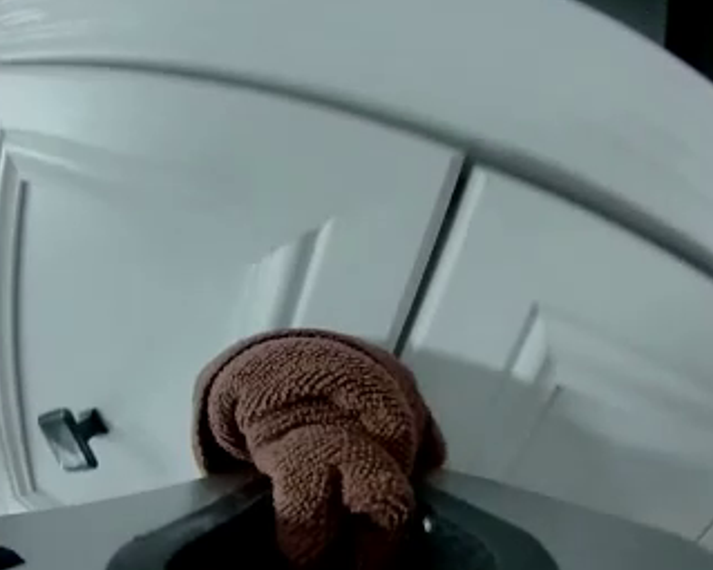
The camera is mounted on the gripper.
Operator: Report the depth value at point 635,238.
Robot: 8.6 centimeters
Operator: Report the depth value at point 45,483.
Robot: 13.5 centimeters
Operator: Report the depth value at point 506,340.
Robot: 9.4 centimeters
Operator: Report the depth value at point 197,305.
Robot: 10.6 centimeters
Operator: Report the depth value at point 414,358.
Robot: 9.7 centimeters
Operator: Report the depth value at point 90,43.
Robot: 8.7 centimeters
